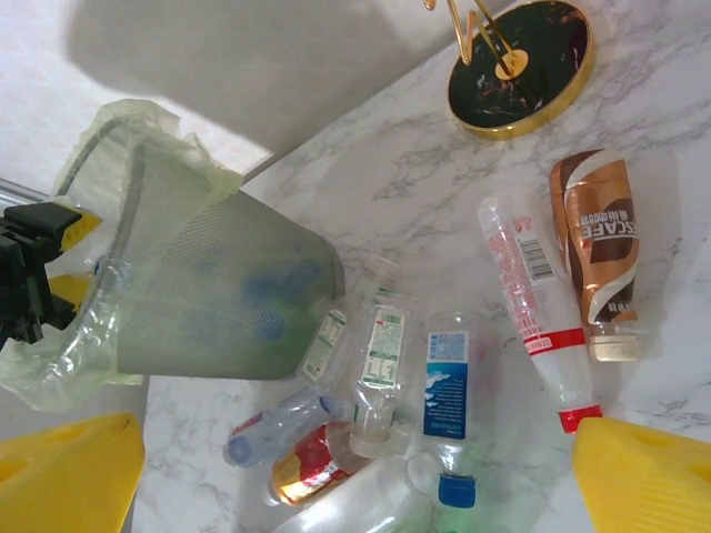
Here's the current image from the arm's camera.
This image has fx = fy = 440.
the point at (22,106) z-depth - 62.8 centimeters
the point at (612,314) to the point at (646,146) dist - 16.0 centimeters
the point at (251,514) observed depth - 55.1 centimeters
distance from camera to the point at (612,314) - 32.5 centimeters
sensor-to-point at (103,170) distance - 50.6 centimeters
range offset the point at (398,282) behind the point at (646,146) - 13.2 centimeters
